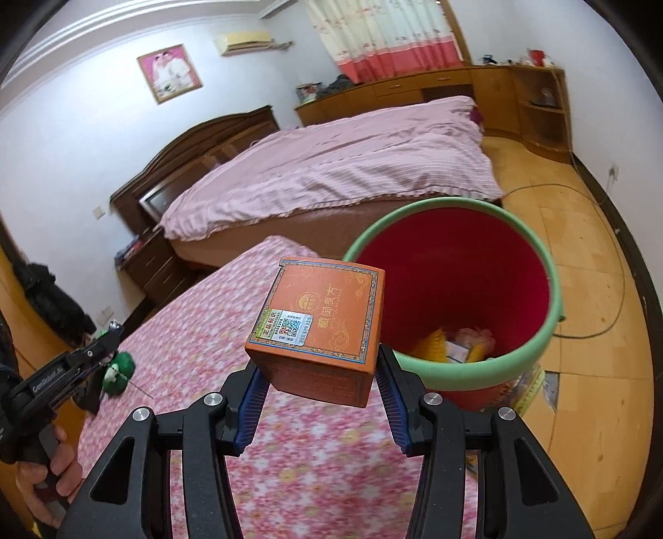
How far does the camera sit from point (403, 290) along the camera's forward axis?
35.7 centimetres

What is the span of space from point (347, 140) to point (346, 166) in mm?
547

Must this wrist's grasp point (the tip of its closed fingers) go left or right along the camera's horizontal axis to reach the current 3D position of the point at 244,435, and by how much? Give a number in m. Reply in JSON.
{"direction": "left", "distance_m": 0.027}

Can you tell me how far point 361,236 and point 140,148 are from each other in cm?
232.0

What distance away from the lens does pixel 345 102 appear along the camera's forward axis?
254.2 cm

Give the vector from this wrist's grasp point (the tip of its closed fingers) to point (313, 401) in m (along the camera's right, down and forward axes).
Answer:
(-0.012, 0.065, 0.075)

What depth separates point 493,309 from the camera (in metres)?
0.338

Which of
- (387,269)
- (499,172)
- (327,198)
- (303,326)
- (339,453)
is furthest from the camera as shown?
(499,172)

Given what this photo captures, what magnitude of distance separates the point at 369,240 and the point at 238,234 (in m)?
0.915

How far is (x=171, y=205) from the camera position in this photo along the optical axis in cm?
168.8

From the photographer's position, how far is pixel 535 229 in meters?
0.926

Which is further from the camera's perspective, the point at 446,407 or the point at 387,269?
the point at 387,269

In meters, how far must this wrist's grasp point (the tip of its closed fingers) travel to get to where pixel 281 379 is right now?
0.038

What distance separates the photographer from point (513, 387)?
1.032 feet

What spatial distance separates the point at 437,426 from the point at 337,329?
45mm

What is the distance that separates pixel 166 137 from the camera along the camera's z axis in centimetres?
170.9

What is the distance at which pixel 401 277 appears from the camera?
1.138 ft

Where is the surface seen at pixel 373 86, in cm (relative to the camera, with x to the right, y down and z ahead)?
(53.4, -224.3, 224.1)

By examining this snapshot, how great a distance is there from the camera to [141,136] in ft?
4.958

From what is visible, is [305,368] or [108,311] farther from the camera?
[108,311]

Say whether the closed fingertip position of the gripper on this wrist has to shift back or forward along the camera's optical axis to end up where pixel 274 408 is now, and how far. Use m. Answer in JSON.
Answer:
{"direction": "forward", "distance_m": 0.082}

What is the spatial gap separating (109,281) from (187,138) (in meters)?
1.442

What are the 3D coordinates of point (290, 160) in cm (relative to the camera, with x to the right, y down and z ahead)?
(-20.6, -71.7, 136.1)

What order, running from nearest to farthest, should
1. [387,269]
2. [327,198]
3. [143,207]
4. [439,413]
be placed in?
[439,413]
[387,269]
[327,198]
[143,207]

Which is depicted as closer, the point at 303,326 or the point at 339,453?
the point at 303,326

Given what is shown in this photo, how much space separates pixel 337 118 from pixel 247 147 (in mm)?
1260

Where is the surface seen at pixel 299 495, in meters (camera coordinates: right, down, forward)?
(-0.020, 0.159, 0.143)
